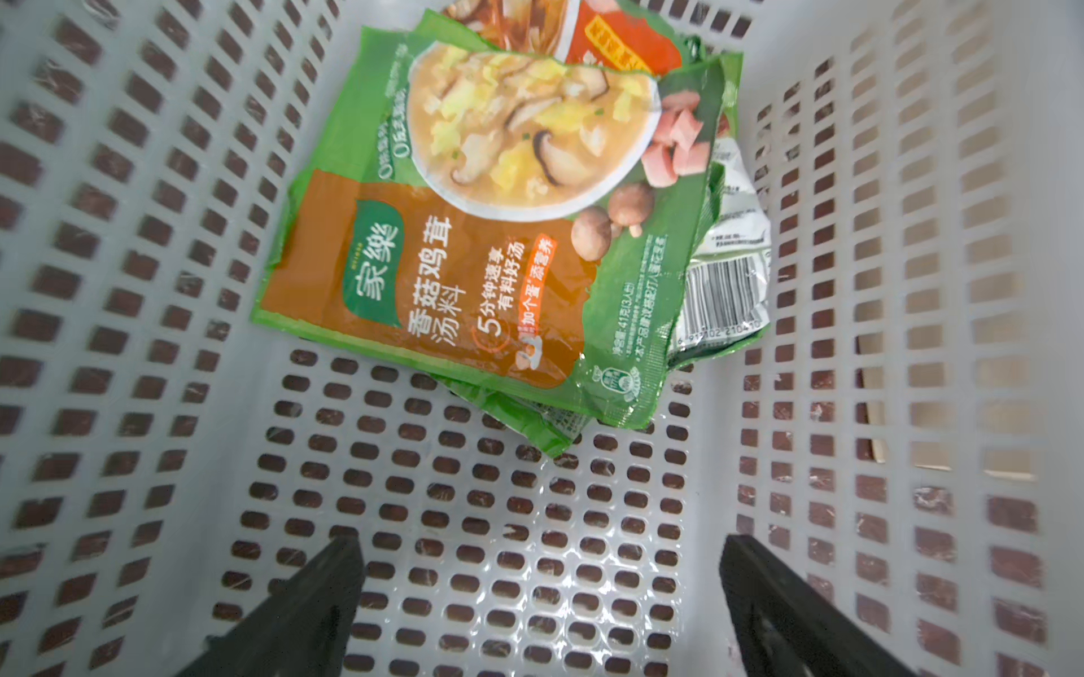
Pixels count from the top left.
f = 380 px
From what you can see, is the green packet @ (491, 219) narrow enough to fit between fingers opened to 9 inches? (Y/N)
Y
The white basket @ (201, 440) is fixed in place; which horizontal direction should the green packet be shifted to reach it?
left
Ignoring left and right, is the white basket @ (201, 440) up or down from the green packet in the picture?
down
